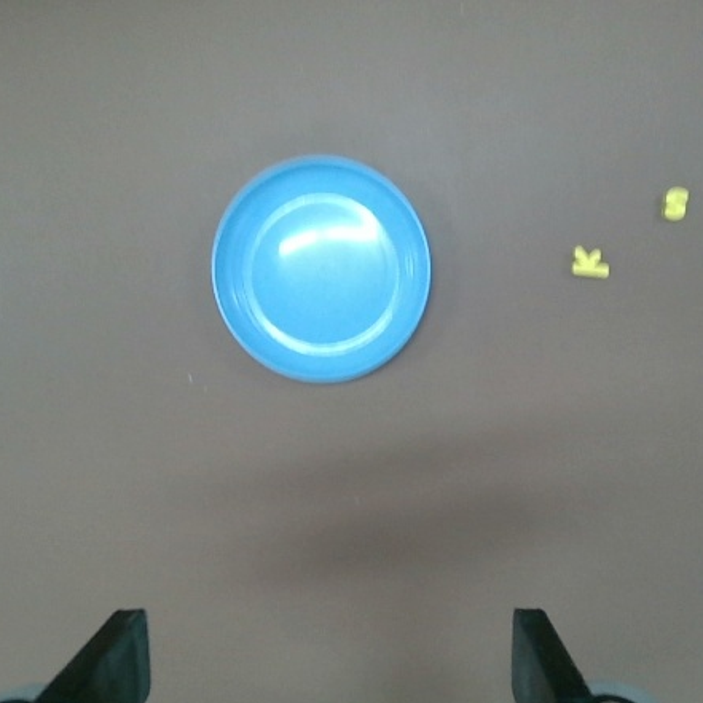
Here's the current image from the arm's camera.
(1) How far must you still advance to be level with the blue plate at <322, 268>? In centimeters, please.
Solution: 42.0
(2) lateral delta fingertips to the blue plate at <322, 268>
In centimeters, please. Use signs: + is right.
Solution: -3.6
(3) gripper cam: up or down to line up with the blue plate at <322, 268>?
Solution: up
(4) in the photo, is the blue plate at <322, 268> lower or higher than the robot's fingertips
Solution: higher
